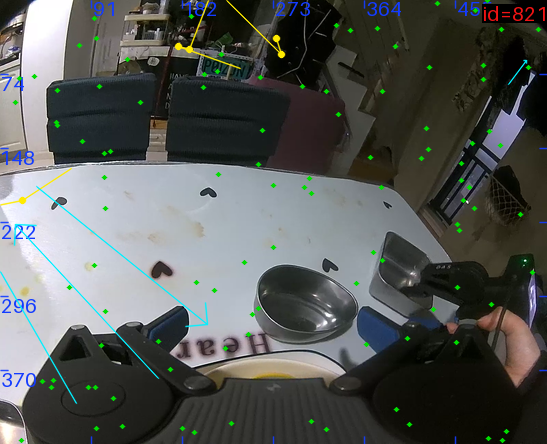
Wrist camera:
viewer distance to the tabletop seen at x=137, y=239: 31 centimeters
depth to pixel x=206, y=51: 134 centimeters
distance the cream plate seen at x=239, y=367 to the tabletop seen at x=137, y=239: 23 centimeters
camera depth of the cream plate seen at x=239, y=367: 18 centimeters
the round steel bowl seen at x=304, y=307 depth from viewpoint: 31 centimeters
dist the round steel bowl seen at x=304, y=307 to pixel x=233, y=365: 15 centimeters
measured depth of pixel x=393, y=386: 5 centimeters
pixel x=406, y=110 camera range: 227 centimeters
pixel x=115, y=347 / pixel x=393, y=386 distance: 10 centimeters
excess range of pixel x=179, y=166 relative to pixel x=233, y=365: 26 centimeters
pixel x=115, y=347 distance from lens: 8 centimeters
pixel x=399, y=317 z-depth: 35 centimeters
